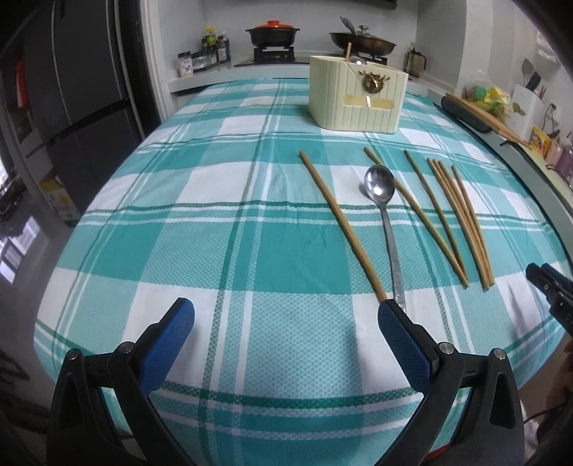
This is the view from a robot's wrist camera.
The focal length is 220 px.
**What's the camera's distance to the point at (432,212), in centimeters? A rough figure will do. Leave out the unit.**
21

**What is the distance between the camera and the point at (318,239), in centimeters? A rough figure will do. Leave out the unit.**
18

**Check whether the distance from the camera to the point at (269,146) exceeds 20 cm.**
yes

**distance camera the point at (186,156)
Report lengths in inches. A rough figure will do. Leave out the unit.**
11

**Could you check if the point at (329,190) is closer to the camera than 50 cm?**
yes

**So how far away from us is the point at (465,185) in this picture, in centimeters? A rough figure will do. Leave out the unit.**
25

